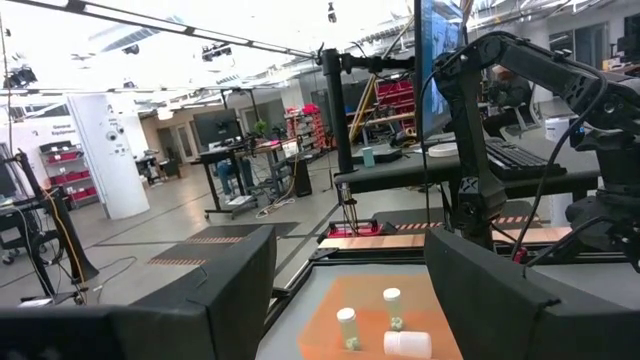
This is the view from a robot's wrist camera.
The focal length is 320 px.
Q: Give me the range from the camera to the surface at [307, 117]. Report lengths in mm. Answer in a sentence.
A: Seen from the camera, the surface at [307, 117] lies at a depth of 5248 millimeters.
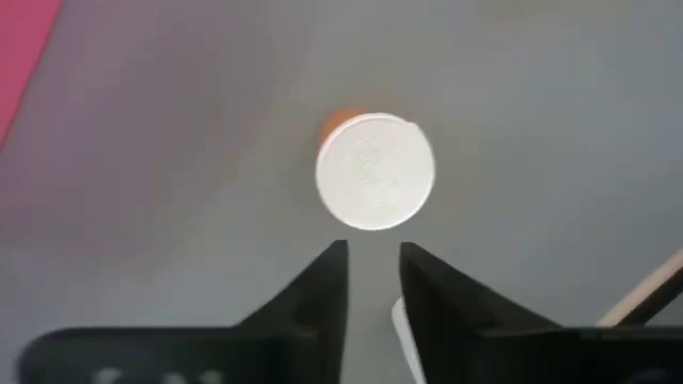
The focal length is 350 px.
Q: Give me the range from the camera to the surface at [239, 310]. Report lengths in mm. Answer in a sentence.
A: Seen from the camera, the surface at [239, 310] lies at a depth of 223 millimeters.
